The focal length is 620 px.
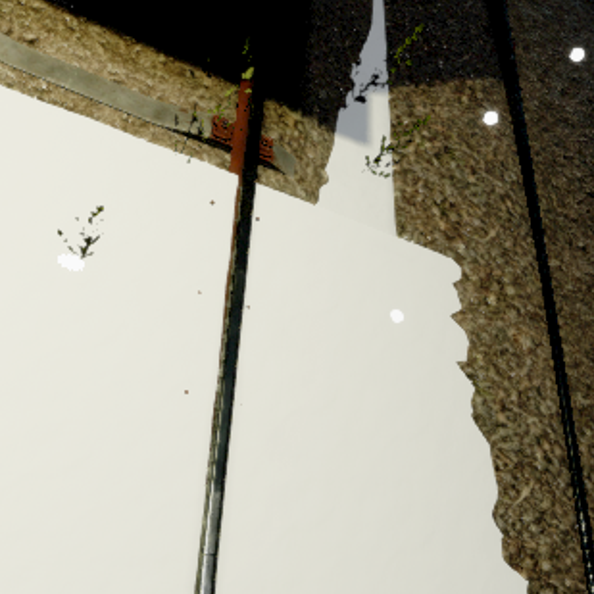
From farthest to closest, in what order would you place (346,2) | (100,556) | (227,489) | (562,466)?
(346,2) → (562,466) → (227,489) → (100,556)

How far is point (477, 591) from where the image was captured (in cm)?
331

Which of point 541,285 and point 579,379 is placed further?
point 541,285

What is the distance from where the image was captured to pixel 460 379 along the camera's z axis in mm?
4040

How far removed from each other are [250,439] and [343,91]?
325 centimetres

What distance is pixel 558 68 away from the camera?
6.99m

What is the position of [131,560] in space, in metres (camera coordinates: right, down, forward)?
(-0.73, 1.16, 2.52)

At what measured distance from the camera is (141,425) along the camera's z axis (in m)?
2.86

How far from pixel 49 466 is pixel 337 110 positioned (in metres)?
3.63

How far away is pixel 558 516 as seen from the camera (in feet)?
12.5

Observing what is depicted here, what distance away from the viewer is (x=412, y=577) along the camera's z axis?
3.15m

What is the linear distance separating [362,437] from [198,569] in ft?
4.11

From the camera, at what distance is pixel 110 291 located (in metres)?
3.14

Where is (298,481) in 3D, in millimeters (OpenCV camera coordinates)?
(1, 967, 3119)

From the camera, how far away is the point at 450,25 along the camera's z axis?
6.35m

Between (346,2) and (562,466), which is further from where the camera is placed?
(346,2)

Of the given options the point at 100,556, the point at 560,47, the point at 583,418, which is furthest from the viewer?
the point at 560,47

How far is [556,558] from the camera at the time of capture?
3634 mm

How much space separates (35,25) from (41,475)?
2.95m

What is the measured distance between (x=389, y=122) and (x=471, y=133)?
2.34ft

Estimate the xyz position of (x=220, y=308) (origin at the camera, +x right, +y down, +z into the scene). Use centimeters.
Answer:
(-44, 8, 343)

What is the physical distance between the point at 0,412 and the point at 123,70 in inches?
101

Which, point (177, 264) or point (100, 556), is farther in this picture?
point (177, 264)
